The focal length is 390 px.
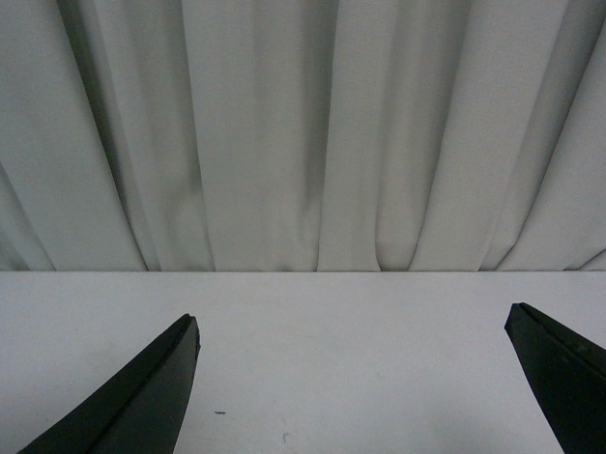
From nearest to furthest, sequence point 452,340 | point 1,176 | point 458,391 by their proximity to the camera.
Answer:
point 458,391, point 452,340, point 1,176

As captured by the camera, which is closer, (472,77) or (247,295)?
(472,77)

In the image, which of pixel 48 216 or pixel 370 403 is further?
pixel 48 216

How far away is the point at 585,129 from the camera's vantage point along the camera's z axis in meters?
0.385

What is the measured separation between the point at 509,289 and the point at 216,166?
388 mm

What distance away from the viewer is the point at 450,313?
1.466ft

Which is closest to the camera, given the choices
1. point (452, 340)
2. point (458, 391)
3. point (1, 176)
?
point (458, 391)

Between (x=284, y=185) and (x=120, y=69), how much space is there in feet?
0.658

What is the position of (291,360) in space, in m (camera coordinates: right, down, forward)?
(-0.012, 0.138, 0.396)

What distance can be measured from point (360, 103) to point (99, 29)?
0.260 metres

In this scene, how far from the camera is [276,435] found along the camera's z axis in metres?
0.326

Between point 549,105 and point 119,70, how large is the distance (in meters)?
0.431

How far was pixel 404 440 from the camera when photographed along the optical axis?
1.044 feet

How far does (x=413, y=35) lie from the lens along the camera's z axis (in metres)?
0.359

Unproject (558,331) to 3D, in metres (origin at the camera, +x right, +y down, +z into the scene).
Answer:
(0.056, 0.023, 0.083)

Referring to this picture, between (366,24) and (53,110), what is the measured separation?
1.066 feet

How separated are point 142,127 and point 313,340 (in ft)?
0.958

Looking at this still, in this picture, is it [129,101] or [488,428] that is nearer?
[488,428]

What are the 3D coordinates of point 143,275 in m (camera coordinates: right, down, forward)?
(-0.217, 0.066, 0.523)

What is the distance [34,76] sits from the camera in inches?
14.91

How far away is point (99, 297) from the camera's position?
1.602 ft

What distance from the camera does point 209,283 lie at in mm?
505

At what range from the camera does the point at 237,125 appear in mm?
396
